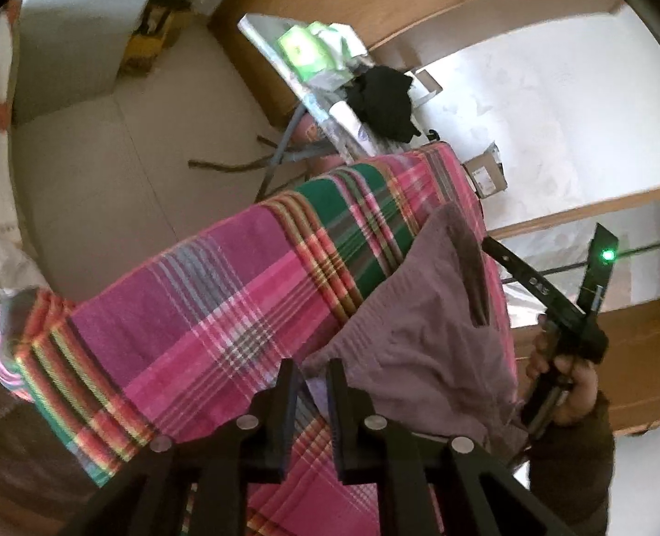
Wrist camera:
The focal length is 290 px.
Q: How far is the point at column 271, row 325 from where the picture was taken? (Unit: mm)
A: 136
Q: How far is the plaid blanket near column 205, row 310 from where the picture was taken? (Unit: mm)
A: 113
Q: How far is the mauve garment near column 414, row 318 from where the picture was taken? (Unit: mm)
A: 217
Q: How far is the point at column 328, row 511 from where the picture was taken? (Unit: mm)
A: 126
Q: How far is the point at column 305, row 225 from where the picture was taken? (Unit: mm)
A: 170
